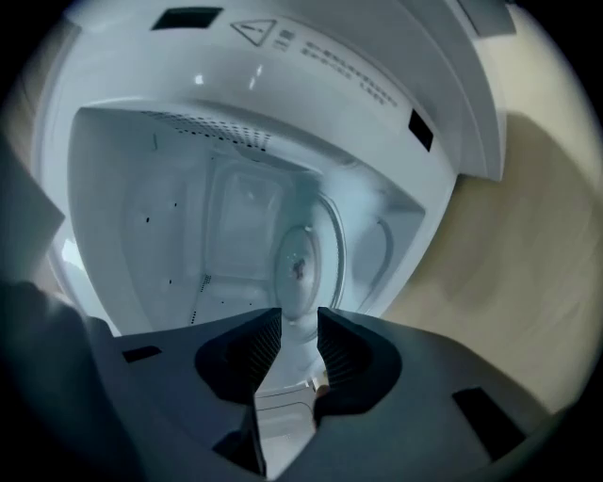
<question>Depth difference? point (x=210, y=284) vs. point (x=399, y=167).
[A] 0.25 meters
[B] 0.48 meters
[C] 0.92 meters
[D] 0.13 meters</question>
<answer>[A] 0.25 meters</answer>
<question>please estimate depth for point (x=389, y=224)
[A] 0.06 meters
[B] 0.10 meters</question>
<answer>[B] 0.10 meters</answer>
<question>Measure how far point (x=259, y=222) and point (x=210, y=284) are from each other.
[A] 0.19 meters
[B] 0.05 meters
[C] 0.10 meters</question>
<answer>[A] 0.19 meters</answer>
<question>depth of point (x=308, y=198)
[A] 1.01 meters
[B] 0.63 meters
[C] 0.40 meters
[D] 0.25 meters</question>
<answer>[D] 0.25 meters</answer>
